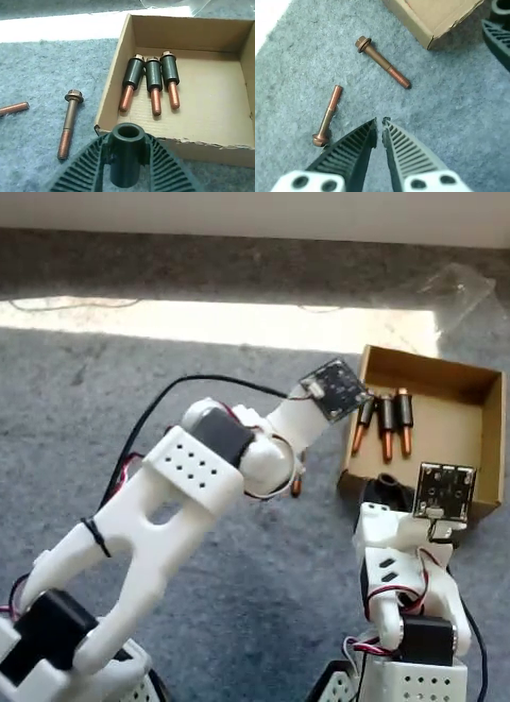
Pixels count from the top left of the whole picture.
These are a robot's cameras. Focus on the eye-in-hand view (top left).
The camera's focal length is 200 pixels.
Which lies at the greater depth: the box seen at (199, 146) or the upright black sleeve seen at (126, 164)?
The box, it's more distant.
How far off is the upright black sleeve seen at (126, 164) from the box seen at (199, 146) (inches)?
About 2.8 in, straight-line.
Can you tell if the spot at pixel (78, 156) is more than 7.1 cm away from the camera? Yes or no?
yes
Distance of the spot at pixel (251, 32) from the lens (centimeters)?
Close to 22.5 cm.
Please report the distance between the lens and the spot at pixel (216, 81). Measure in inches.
The spot at pixel (216, 81) sits about 9.3 in away.
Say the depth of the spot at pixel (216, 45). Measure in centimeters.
25.7 cm from the camera.
